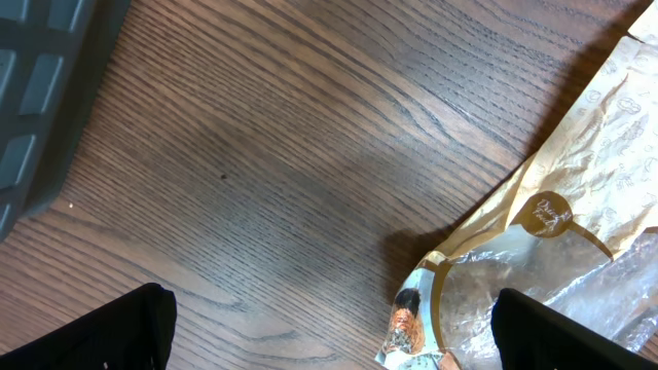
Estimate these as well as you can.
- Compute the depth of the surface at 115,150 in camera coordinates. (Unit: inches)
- about 7.5in
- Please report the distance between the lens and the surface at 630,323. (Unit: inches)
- about 6.8in
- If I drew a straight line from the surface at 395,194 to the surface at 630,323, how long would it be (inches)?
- about 5.4in
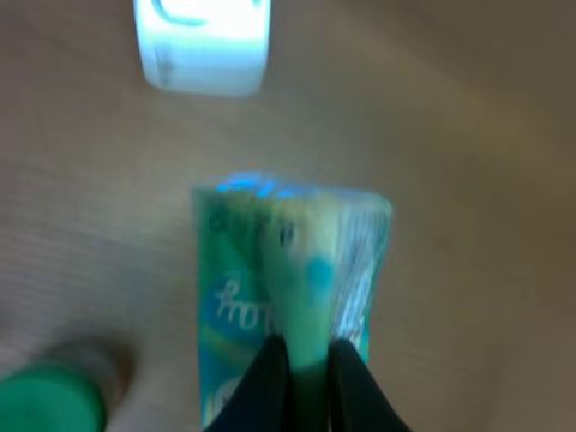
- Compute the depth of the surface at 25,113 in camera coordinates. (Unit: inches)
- about 11.9in
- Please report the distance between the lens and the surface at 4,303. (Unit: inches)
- about 11.2in
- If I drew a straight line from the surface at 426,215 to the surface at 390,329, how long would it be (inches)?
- about 4.4in
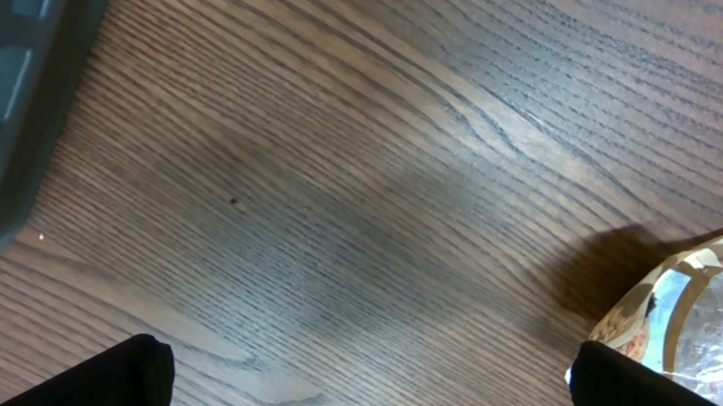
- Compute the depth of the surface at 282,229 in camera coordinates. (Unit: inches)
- about 7.6in
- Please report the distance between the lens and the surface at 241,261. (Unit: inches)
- about 7.8in
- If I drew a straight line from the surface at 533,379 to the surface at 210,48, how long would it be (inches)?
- about 8.3in
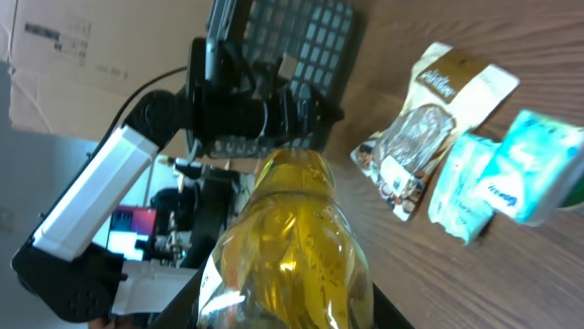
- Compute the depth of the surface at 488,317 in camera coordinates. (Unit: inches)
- about 13.5in
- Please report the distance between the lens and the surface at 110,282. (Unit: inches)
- about 16.9in
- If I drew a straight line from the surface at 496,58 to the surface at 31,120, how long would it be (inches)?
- about 39.3in
